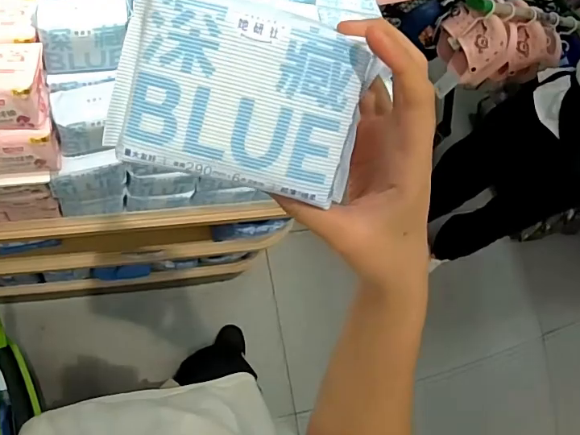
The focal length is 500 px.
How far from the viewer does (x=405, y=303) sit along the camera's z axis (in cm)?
31.4

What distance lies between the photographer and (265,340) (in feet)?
4.90

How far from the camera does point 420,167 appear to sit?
0.25 metres

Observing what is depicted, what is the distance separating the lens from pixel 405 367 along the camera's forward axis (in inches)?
13.84

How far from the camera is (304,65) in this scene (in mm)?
225

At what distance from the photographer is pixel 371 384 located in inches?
13.72

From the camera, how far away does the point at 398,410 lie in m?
0.37

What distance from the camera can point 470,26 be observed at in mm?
1099
